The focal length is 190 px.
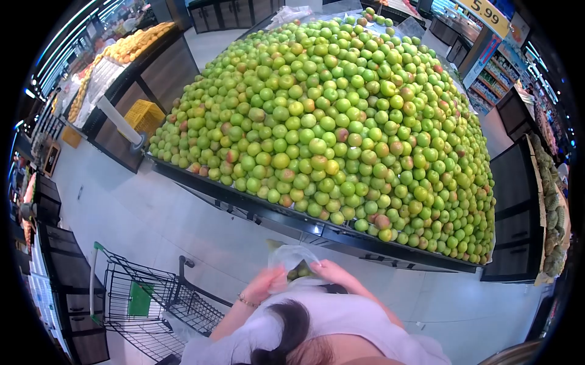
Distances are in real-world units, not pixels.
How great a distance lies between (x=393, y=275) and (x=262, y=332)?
1465mm

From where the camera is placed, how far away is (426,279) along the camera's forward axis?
1.122 meters

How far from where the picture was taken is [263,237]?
4.386 ft

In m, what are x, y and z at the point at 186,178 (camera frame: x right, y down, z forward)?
(-0.422, -0.038, 0.633)

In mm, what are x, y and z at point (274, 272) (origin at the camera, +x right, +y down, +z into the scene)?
(-46, 187, 385)

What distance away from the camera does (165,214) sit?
1.384 metres

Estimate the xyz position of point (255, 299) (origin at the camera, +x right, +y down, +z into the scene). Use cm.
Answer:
(-9.2, 25.1, 36.5)

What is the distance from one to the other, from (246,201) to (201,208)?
0.937 m

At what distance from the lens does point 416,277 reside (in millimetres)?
1164

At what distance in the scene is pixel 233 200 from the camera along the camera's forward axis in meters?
0.642

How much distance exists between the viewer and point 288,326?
0.604 feet

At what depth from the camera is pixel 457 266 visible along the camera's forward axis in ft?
1.509

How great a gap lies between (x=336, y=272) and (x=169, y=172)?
72.3 cm

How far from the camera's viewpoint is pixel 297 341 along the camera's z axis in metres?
0.163

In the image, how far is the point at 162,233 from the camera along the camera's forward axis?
1352mm
